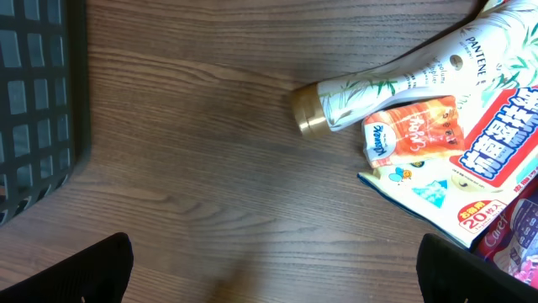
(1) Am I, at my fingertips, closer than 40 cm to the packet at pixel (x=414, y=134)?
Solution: yes
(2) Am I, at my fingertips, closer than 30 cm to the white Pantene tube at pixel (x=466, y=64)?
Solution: yes
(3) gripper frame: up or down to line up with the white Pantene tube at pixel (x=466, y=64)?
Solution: up
